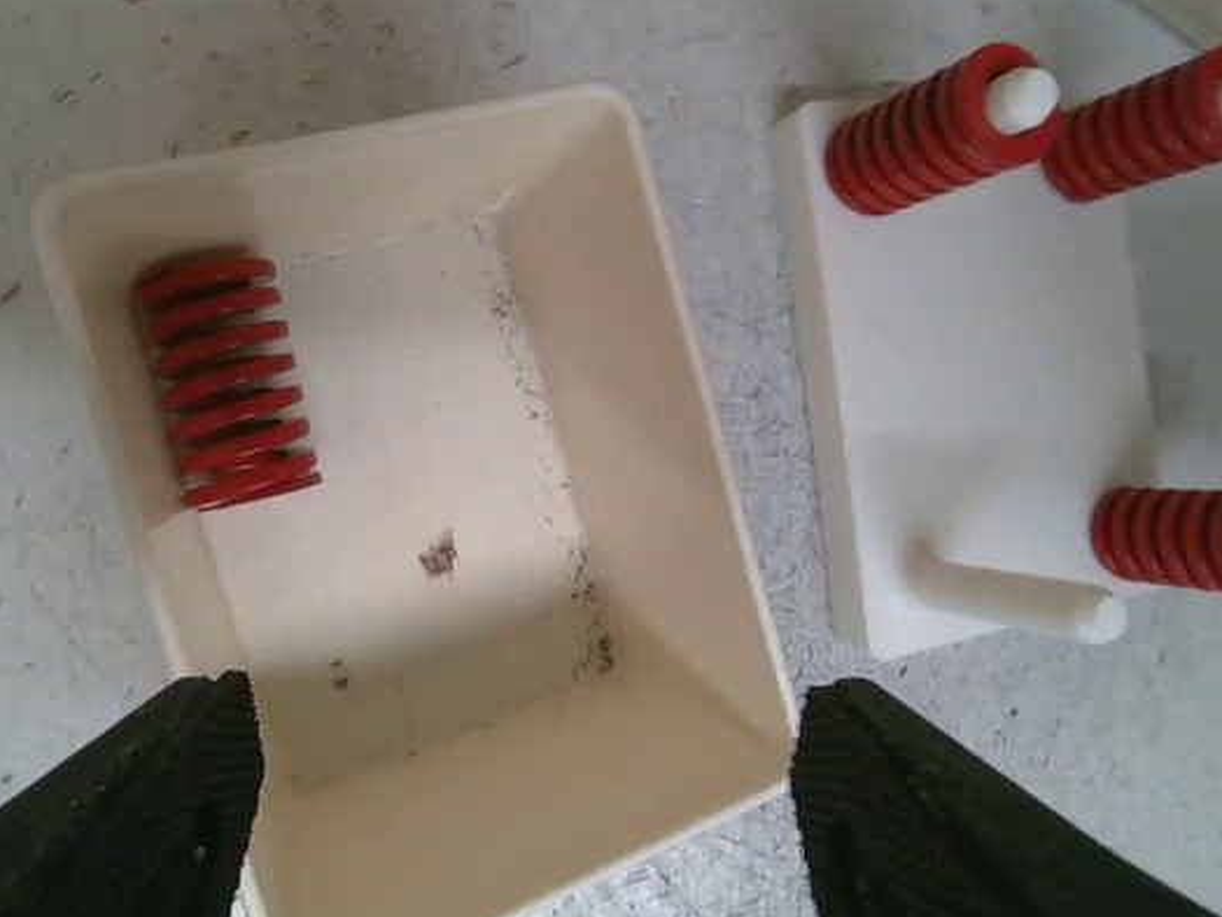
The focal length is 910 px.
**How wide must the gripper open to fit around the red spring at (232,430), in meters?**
Close to 0.028 m.

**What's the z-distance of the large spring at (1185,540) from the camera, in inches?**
About 10.0 in from the camera.

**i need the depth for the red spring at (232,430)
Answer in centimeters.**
Depth: 19.4 cm.

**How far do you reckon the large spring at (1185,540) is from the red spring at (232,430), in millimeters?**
I get 259 mm.

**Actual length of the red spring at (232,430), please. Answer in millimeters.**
It measures roughly 52 mm.

